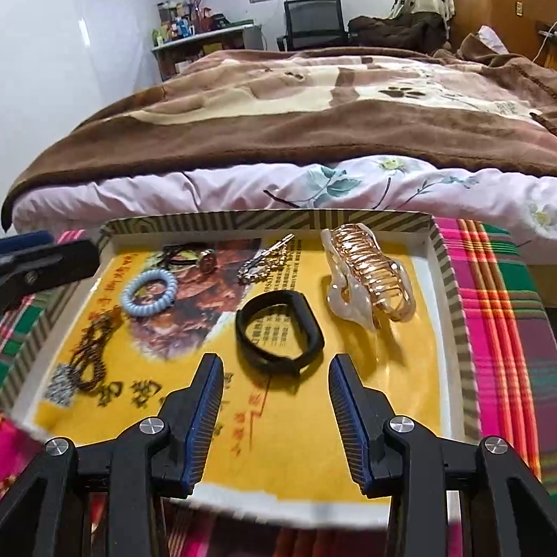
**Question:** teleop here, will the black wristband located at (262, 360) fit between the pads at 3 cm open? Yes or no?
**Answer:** No

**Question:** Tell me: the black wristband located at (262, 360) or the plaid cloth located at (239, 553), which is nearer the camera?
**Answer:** plaid cloth

